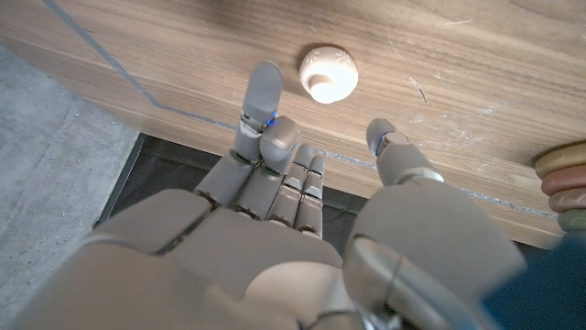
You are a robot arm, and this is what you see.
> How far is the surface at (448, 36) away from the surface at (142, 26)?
263 mm.
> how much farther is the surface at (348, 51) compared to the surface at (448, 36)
31 mm.
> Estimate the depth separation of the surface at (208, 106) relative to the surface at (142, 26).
127 mm.
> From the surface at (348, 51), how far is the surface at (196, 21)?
133 mm.
